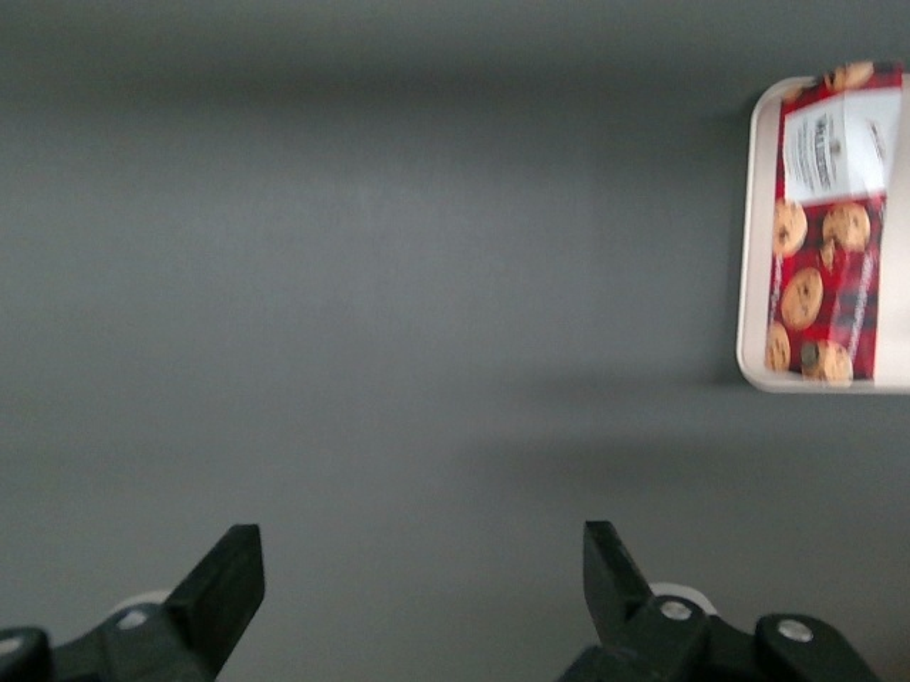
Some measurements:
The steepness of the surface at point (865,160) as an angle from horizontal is 1°.
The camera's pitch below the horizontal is 81°.
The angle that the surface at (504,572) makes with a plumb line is 90°.
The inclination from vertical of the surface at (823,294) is 26°.
